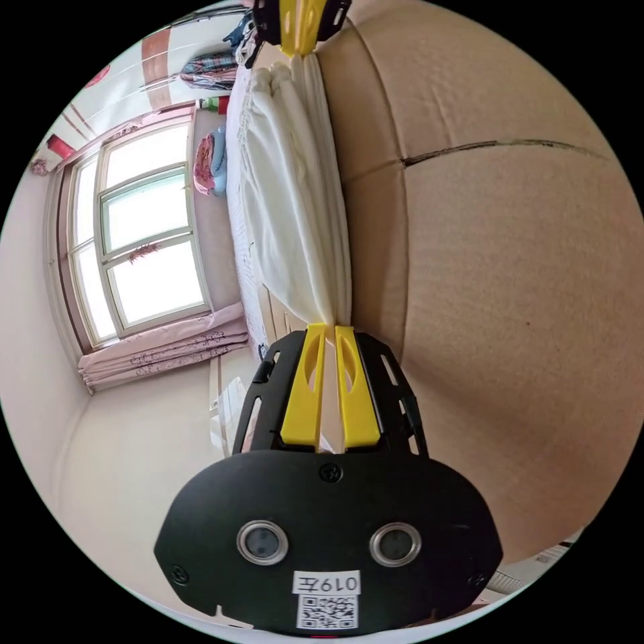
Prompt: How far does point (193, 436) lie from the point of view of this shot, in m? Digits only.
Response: 1.461

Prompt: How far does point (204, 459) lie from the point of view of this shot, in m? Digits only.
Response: 1.244

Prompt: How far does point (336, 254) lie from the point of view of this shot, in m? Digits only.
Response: 0.190

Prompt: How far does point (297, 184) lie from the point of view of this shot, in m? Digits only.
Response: 0.152

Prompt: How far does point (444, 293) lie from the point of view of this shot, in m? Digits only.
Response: 0.117

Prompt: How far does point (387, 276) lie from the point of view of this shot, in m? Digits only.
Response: 0.164

